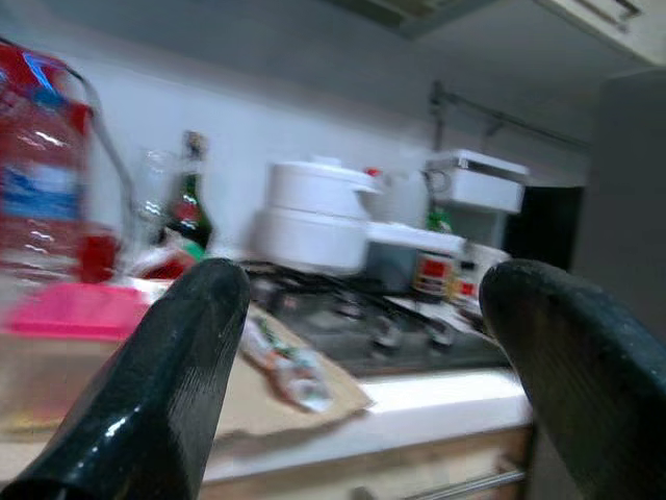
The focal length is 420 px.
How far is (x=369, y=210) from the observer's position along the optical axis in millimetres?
716

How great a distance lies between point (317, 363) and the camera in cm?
36.0

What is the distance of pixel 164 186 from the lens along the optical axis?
0.68 meters

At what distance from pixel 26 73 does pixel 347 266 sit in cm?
47.5

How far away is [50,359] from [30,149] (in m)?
0.24

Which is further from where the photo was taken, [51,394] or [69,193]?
[69,193]

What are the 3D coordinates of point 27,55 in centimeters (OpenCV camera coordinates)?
(-27.8, -17.1, 38.5)

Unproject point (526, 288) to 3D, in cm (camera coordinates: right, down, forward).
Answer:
(3.8, 0.9, 8.2)

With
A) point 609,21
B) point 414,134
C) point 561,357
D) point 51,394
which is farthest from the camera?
point 414,134

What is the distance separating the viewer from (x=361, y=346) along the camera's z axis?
17.92 inches

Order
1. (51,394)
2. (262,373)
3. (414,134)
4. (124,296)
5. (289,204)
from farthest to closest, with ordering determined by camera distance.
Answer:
(414,134) > (289,204) > (262,373) > (124,296) > (51,394)

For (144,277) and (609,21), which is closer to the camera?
(144,277)

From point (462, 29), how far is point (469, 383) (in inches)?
29.08

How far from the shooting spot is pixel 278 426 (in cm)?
28.2

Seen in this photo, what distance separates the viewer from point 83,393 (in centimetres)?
5.8

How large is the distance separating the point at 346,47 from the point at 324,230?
0.46 metres

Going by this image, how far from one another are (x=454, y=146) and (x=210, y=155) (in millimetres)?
602

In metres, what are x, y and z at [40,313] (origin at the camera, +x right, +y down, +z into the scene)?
(-0.161, 0.039, 0.232)

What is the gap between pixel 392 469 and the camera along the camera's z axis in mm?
352

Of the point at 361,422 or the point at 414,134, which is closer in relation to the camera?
the point at 361,422

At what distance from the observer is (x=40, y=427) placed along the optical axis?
218 millimetres

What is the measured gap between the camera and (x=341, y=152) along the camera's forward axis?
91.8 centimetres
